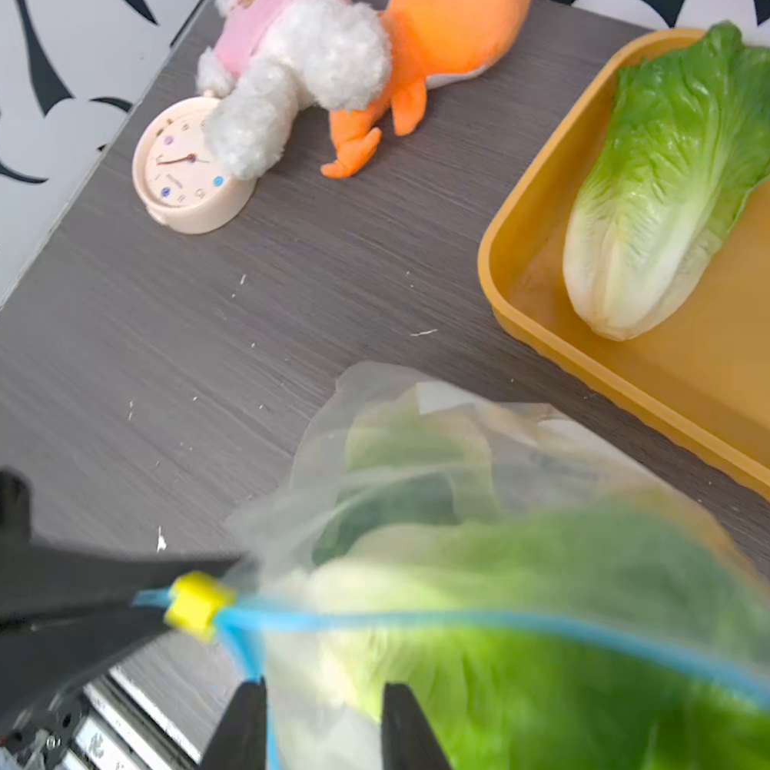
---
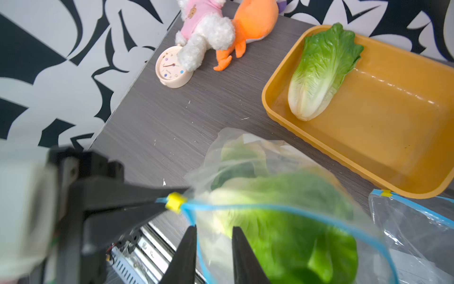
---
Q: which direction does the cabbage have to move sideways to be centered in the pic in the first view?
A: left
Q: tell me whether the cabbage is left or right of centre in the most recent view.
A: right
